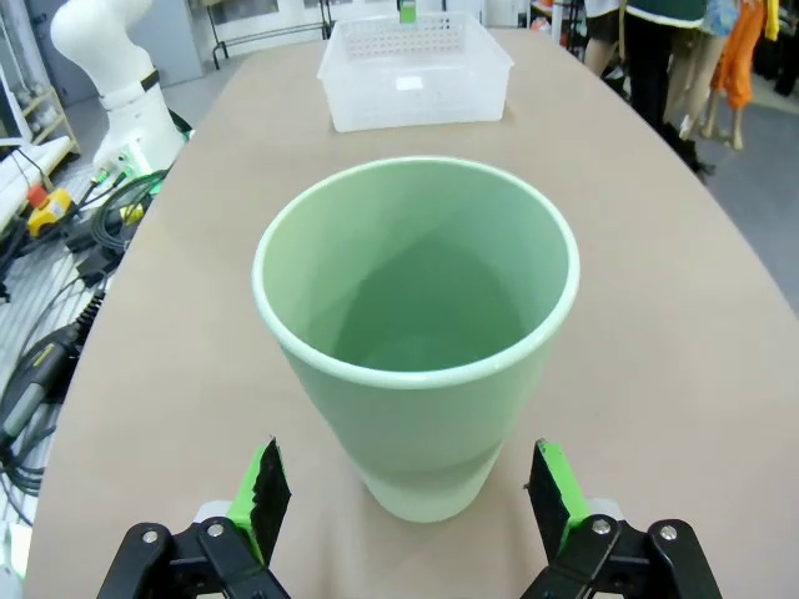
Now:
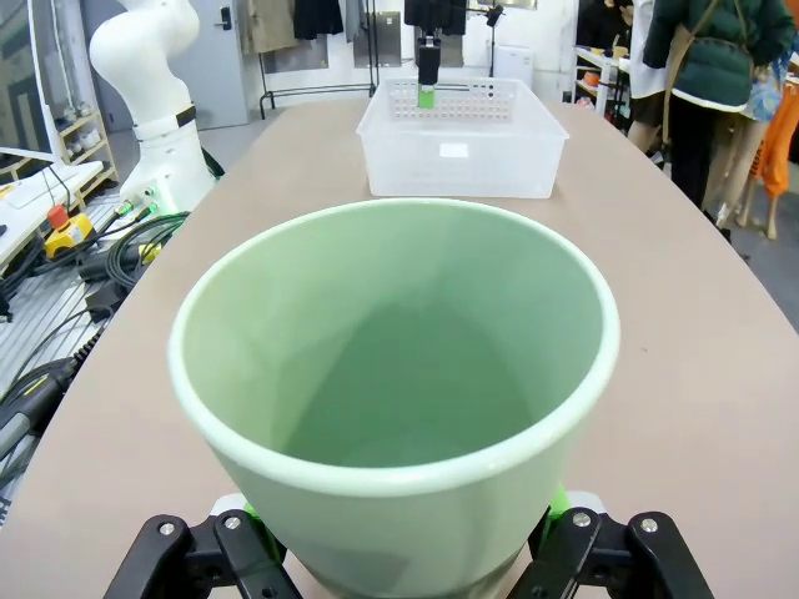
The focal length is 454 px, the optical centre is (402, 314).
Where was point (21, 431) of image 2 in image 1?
[36, 400]
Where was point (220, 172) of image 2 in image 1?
[187, 128]
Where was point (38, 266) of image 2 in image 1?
[24, 246]
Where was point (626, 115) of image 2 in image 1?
[582, 33]
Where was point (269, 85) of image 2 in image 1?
[220, 35]
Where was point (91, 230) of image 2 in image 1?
[71, 202]
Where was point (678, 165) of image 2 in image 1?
[637, 79]
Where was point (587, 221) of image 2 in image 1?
[537, 138]
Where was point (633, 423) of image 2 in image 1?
[584, 309]
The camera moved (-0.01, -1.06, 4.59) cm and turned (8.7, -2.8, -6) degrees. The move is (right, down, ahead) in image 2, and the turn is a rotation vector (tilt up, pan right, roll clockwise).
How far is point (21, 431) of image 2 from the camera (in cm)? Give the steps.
Same point in image 1: (36, 400)
Lens distortion: too large to triangulate
Estimated depth ~ 35.8 cm
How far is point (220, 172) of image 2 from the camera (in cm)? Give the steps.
Same point in image 1: (187, 128)
Lens distortion: too large to triangulate
Estimated depth ~ 85.7 cm
